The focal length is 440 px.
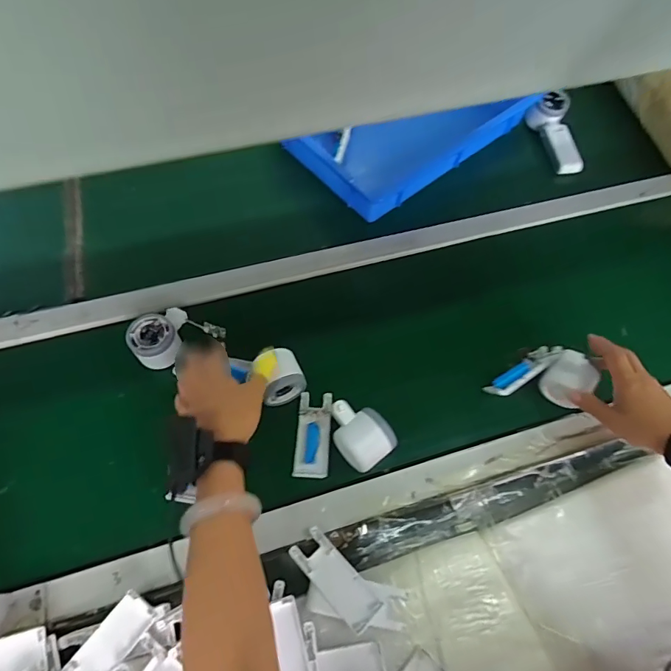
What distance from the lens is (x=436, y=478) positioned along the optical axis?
20.79 inches

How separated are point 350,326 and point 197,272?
1.059 feet

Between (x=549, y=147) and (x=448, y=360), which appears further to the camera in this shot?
(x=549, y=147)

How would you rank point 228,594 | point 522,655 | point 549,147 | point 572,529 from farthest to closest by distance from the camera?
point 549,147
point 572,529
point 522,655
point 228,594

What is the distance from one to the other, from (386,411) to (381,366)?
0.259ft

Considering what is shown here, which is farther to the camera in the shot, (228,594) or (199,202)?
(199,202)

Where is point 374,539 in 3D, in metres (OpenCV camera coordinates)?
(0.045, 0.232, 0.501)

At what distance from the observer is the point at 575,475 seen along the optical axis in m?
0.538

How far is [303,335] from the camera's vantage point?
84.2 centimetres

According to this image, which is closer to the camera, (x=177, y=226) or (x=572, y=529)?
(x=572, y=529)

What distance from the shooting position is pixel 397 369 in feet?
2.529

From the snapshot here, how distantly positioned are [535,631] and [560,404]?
0.256m

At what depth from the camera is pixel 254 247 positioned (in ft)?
2.859

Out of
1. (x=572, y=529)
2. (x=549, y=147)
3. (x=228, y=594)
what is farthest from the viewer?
(x=549, y=147)

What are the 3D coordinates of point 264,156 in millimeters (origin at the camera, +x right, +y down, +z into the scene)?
(-132, -332, 818)

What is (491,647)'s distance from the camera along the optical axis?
0.457 meters

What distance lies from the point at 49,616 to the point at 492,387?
0.552 metres

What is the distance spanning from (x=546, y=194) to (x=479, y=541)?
637 millimetres

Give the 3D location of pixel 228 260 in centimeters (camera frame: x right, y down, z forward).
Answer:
(-21.2, -14.8, 87.0)

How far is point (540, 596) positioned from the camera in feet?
1.598

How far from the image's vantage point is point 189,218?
834 mm

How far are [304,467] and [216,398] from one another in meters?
0.141

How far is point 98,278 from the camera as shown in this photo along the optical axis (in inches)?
30.93
